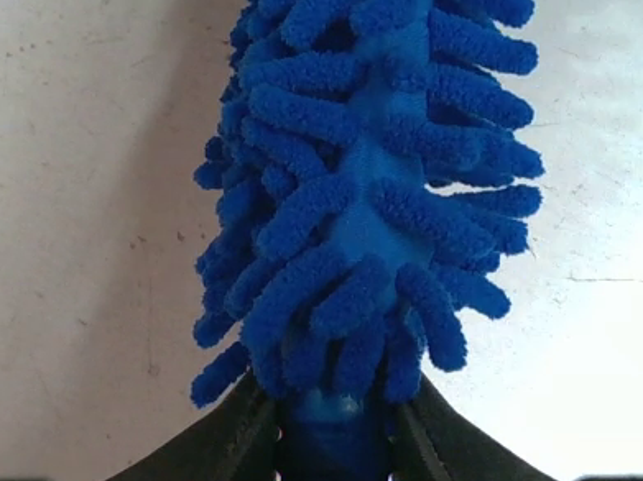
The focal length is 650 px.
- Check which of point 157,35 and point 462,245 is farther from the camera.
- Point 157,35.
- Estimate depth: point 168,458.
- 8.7 cm.
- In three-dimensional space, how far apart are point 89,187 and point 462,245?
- 19.8 cm.
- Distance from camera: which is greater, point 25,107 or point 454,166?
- Point 25,107.
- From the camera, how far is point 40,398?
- 26.4 cm.
